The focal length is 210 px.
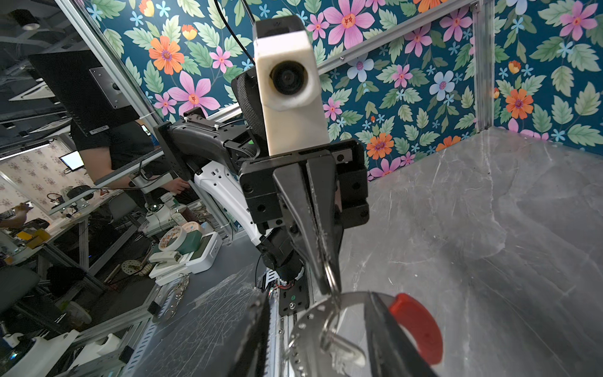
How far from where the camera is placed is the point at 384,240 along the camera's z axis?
52.6 centimetres

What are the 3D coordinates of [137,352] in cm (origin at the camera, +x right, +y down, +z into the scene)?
(-46.5, 41.4, 54.8)

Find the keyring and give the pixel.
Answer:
(350, 297)

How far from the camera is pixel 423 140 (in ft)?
2.612

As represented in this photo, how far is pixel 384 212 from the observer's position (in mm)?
603

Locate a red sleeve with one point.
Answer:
[419,329]

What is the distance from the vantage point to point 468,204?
51.4 cm

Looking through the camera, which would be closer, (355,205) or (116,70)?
(355,205)

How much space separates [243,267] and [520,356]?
2.002 ft

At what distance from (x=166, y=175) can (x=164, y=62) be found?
38.4 centimetres

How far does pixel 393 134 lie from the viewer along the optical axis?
0.775 metres

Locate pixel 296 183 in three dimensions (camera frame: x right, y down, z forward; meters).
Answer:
(-0.012, 0.001, 0.140)

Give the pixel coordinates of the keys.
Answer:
(347, 354)

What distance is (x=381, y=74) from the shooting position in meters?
0.686

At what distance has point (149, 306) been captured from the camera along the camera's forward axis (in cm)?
63.4

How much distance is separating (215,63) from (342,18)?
389mm

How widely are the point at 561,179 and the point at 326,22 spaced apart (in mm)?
683

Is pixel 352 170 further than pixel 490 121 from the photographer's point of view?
No

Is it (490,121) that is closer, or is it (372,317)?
(372,317)

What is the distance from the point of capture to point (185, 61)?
0.603 metres
